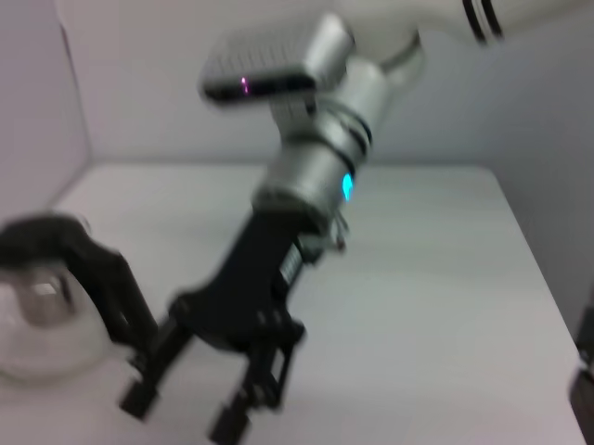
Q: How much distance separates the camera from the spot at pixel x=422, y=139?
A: I'd say 31.2 inches.
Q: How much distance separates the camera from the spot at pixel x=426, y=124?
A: I'd say 30.7 inches.
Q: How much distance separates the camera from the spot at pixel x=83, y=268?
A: I'd say 17.2 inches.
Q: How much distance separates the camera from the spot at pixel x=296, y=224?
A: I'd say 14.0 inches.
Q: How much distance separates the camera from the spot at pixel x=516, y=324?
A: I'd say 19.8 inches.
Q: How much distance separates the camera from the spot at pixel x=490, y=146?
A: I'd say 31.0 inches.
